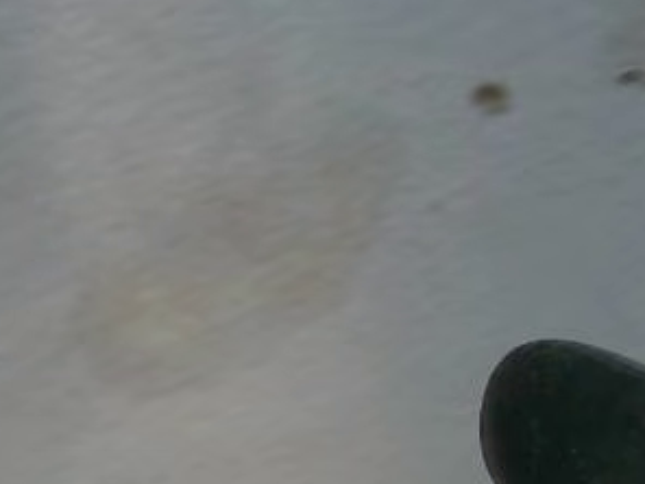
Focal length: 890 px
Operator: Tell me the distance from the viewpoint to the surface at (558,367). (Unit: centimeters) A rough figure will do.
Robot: 10
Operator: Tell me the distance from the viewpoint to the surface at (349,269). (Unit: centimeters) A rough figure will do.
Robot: 20
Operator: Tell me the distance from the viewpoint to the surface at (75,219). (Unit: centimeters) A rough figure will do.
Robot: 17
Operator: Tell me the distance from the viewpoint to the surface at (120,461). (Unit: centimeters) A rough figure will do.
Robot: 20
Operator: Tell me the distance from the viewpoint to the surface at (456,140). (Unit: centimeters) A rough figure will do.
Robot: 20
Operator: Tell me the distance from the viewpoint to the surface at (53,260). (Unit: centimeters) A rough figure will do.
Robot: 17
